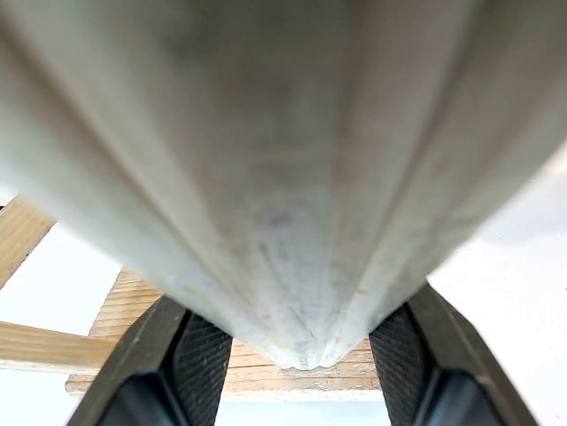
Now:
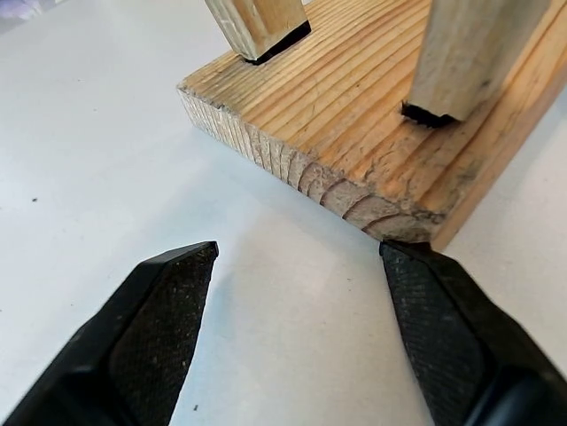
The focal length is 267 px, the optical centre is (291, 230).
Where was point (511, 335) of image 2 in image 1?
on the gripper
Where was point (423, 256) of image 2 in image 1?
on the gripper
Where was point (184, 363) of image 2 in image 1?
on the gripper
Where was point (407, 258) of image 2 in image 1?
on the gripper
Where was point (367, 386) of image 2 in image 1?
out of view
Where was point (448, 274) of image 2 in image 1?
on the gripper
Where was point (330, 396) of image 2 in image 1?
out of view
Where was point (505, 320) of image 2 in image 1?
on the gripper
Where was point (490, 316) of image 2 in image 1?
on the gripper
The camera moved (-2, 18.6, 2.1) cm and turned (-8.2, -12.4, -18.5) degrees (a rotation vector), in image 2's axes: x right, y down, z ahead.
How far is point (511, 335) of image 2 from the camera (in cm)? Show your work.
Match in image 1: it moves with the camera, so can't triangulate
Estimated depth ≈ 5.3 cm
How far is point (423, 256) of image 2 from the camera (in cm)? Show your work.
Match in image 1: it moves with the camera, so can't triangulate
Estimated depth ≈ 7.1 cm
